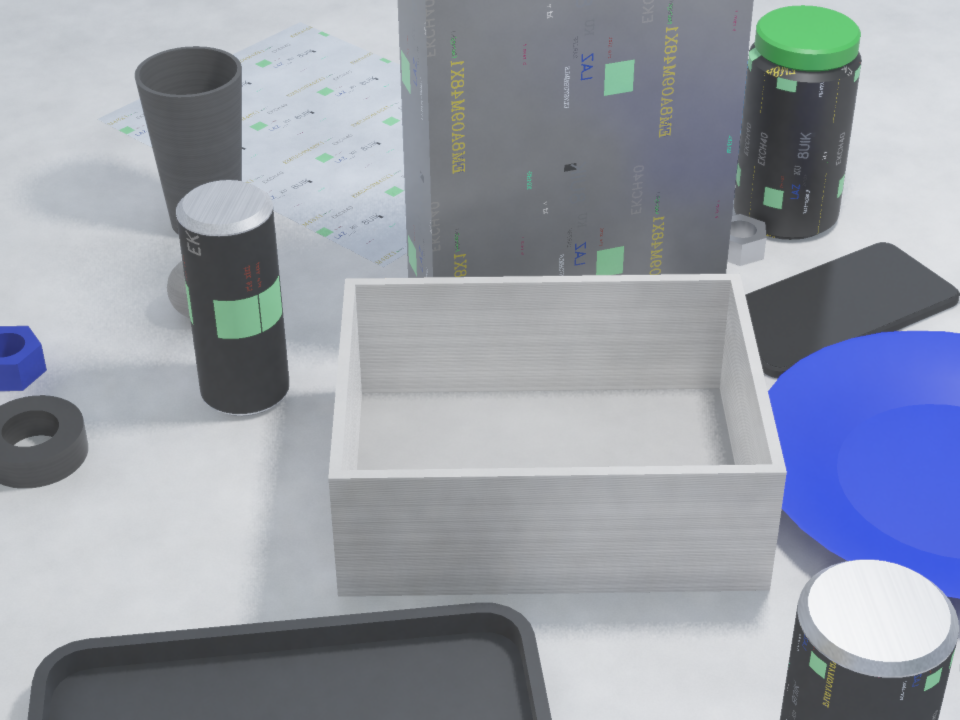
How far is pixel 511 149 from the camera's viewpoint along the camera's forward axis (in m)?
0.966

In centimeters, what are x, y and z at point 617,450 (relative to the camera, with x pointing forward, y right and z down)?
(96.9, 7.8, 5.1)

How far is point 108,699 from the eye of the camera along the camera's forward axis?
2.708 ft

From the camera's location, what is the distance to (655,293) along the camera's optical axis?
38.16 inches

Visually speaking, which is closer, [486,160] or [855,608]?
[855,608]

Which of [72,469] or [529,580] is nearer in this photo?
[529,580]

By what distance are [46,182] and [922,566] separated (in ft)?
2.188

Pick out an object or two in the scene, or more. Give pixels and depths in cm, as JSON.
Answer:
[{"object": "nut", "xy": [746, 240], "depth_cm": 111.2}, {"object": "can", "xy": [234, 296], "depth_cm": 94.2}]

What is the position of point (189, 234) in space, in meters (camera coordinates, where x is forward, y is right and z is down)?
(0.924, -0.157, -0.068)

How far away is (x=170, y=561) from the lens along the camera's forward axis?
0.904 metres

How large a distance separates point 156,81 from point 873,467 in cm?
52.2

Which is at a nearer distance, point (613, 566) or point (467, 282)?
point (613, 566)

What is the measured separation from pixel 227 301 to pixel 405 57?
170mm

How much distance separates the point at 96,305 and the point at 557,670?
0.419 metres

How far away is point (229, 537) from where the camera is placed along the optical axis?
0.919 m

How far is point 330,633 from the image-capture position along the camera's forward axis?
0.847 meters

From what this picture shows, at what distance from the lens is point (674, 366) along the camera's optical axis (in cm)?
100.2

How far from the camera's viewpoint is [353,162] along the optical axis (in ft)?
4.016
